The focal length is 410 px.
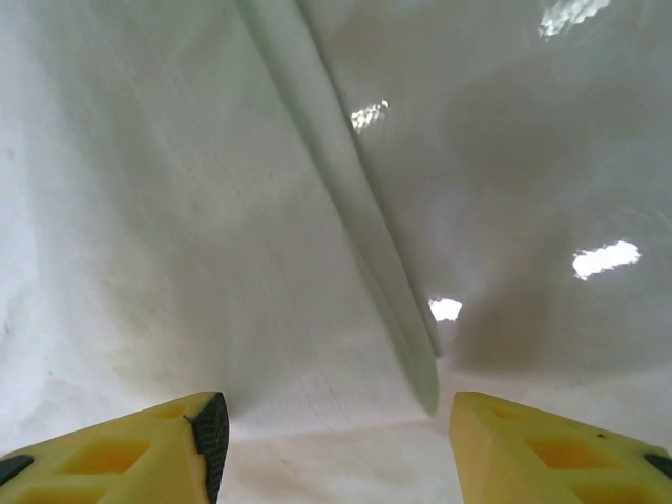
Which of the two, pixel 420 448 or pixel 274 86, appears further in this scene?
pixel 420 448

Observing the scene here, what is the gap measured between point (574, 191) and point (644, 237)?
0.64 inches

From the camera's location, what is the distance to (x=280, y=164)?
8.7cm

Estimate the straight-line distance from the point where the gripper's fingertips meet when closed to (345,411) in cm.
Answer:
2.2

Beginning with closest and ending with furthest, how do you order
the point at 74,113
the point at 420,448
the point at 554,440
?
the point at 554,440 → the point at 74,113 → the point at 420,448

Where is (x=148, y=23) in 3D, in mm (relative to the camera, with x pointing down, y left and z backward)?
(-46, 37, -81)

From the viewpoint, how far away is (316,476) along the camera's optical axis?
132 mm

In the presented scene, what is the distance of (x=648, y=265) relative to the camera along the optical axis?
3.13 inches

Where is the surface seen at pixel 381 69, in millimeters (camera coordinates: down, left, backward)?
(-34, -8, -75)

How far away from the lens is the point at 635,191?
0.244 ft

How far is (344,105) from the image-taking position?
79 millimetres

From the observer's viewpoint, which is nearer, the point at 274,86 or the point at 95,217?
the point at 274,86

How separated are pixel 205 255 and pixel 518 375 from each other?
0.081m

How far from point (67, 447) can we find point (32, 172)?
2.80 inches

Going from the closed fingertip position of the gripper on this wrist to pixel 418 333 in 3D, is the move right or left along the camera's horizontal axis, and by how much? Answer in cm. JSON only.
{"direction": "right", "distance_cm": 1.9}

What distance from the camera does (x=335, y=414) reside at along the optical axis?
11.5 centimetres

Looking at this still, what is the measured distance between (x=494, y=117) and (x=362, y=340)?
0.189 feet

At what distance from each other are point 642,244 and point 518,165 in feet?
0.093

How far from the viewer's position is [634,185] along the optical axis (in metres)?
0.074

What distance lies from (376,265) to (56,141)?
0.265ft

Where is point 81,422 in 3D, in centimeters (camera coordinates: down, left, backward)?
(6.0, 9.3, -14.9)

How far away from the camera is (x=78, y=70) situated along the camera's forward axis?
0.088m

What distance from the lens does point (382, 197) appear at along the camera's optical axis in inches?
3.38

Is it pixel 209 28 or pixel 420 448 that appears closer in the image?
pixel 209 28

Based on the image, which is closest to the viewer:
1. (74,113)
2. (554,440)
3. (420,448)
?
(554,440)

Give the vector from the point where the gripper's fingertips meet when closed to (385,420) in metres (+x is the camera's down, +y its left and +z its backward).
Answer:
(0.010, -0.013, -0.019)

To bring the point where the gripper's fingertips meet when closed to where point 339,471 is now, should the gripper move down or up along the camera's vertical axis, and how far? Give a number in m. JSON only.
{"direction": "down", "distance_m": 0.032}
